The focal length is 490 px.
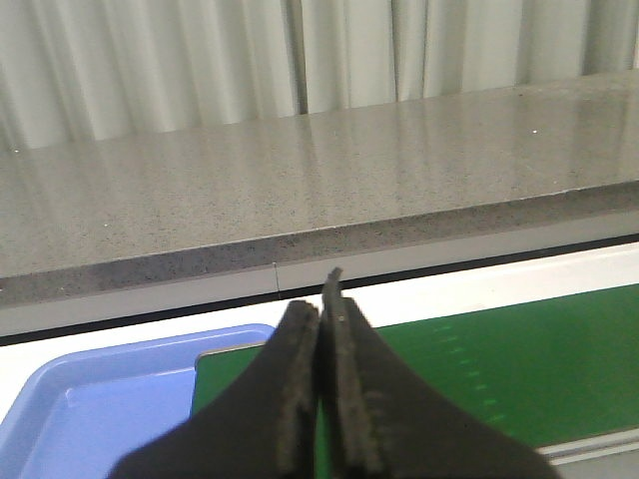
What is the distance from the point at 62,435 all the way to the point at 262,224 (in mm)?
309

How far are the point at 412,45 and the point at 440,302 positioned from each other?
2.514 ft

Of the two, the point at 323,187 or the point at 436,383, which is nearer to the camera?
the point at 436,383

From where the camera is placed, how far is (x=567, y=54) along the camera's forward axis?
1232mm

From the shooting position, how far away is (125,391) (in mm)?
514

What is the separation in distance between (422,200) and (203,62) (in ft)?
2.354

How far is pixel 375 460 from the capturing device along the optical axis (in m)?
0.062

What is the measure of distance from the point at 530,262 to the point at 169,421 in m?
0.478

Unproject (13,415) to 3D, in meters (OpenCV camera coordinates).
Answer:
(-0.287, 0.185, 0.460)

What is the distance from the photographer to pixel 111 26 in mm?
1077

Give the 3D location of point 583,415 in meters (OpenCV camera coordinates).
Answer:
(0.184, 0.138, 0.344)

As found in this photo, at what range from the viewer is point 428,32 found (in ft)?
3.782

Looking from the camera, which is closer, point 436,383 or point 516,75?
point 436,383

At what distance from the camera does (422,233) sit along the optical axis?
0.620 metres

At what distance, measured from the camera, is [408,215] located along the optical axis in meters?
0.614

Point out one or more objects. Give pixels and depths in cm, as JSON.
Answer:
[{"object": "blue tray", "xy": [90, 398], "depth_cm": 51.0}]

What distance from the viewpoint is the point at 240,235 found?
609 mm

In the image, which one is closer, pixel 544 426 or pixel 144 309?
pixel 544 426
